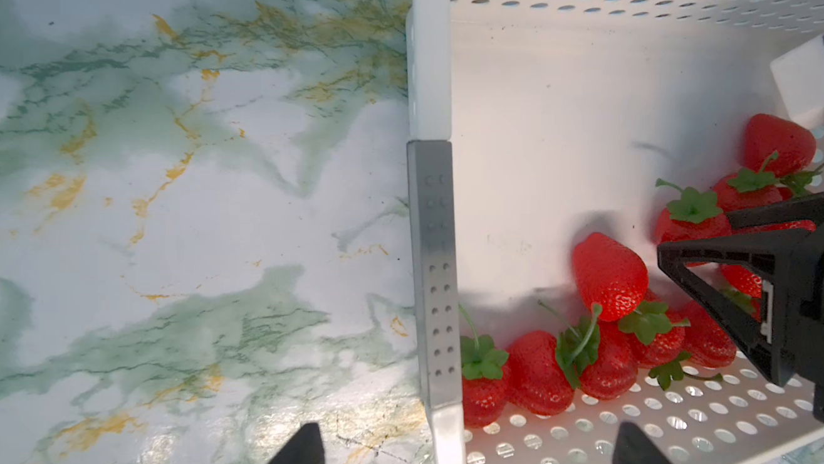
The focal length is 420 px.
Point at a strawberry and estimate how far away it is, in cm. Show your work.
Position in the image: (610, 270)
Edges: (583, 299), (631, 251)
Apparent size = sqrt((631 - 583)^2 + (299 - 251)^2) = 68 px
True size: about 3.6 cm
Depth = focal length * true size / apparent size = 420 * 3.6 / 68 = 22.2 cm
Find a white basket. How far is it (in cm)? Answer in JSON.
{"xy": [584, 95], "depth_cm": 23.7}
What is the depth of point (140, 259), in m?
0.17
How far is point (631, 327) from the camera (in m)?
0.23
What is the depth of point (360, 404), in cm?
21.3
